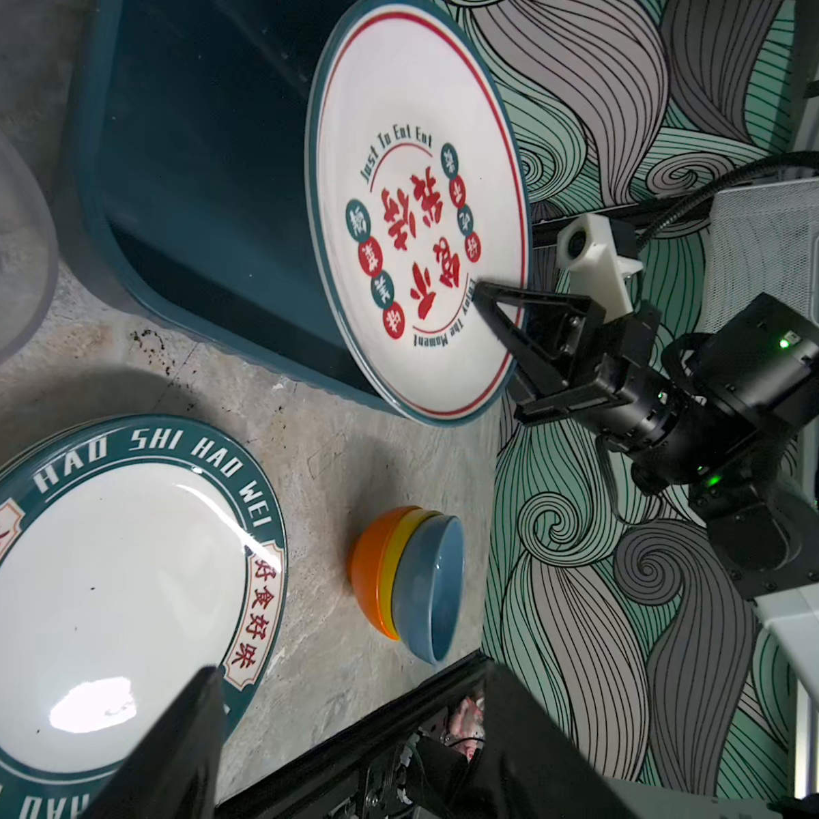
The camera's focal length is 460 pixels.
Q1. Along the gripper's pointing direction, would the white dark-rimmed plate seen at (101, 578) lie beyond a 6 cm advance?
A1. Yes.

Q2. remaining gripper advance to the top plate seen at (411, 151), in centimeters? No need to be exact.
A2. About 22 cm, forward only.

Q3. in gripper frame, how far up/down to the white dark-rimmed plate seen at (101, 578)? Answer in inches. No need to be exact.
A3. You'd move 4 in down.

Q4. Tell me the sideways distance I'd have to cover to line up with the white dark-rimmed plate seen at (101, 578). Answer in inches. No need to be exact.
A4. My estimate is 5 in to the left.

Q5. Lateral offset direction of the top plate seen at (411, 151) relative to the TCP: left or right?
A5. Right, that's it.

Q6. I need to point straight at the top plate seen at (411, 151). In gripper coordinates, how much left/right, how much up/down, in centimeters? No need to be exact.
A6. It's 3 cm to the right and 10 cm up.

